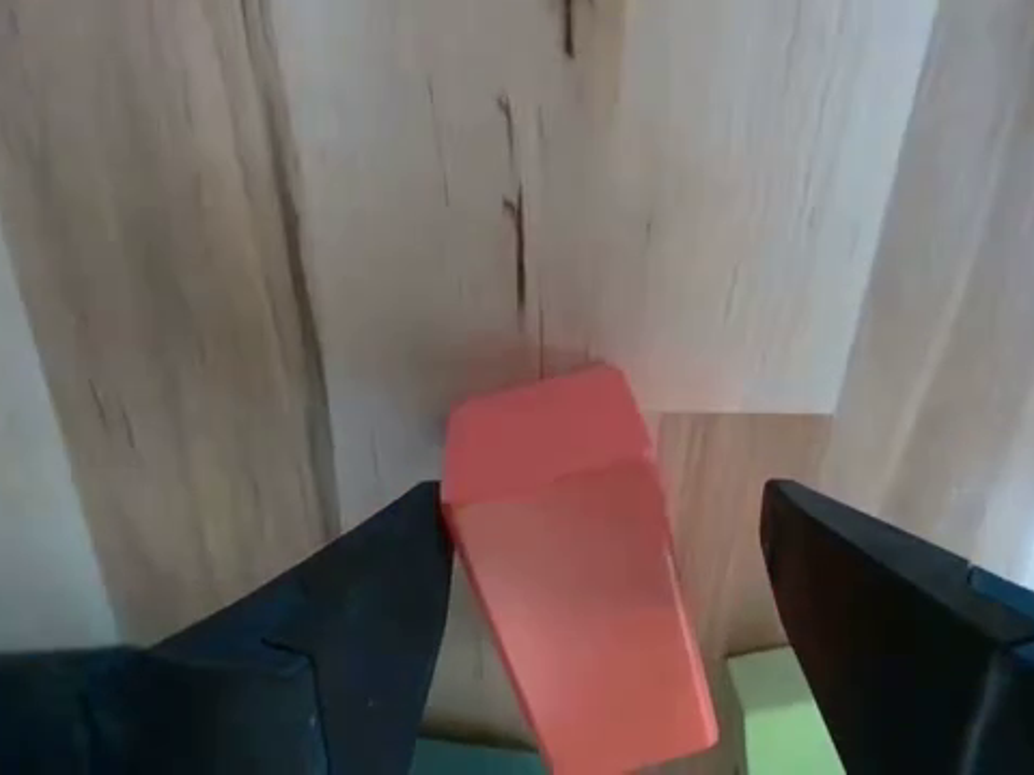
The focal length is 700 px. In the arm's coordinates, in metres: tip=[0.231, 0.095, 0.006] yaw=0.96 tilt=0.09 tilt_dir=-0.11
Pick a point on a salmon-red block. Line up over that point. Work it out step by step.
Salmon-red block: pixel (569, 571)
Spot straight below the gripper: (621, 509)
Gap right in the image ≈ -0.008 m
Gap up in the image ≈ -0.002 m
Image right, in the arm's axes = (cos(yaw), sin(yaw)) = (cos(0.96), sin(0.96)) = (0.574, 0.819)
Image up, in the arm's axes = (-sin(yaw), cos(yaw)) = (-0.819, 0.574)
Move = gap right × image right + gap up × image up = -0.008 × (0.574, 0.819) + (-0.002) × (-0.819, 0.574) = (-0.003, -0.008) m
Target = tip + move = (0.231, 0.095) + (-0.003, -0.008) = (0.228, 0.087) m
Length of the move = √((-0.003)² + (-0.008)²) = 0.009 m
Lined up before the move (within 0.02 m)? 0.009 < 0.02, so yes
